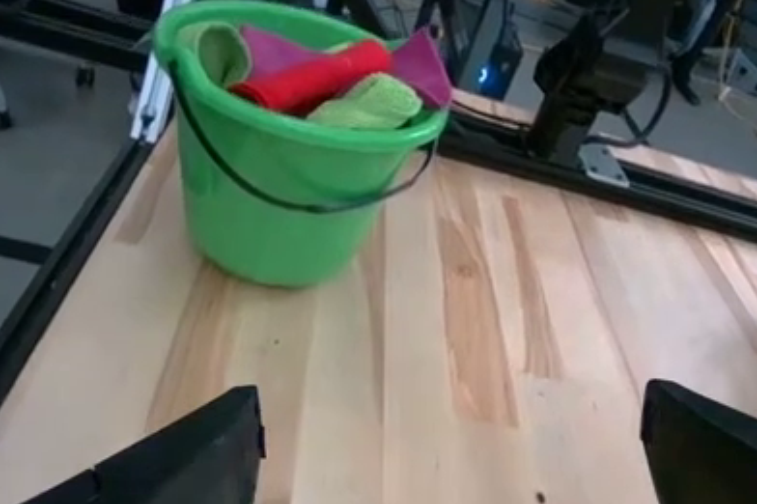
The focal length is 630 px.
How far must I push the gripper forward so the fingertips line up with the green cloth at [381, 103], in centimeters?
24.5 cm
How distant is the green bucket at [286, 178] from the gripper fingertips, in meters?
0.243 m
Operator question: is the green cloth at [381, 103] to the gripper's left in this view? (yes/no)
yes
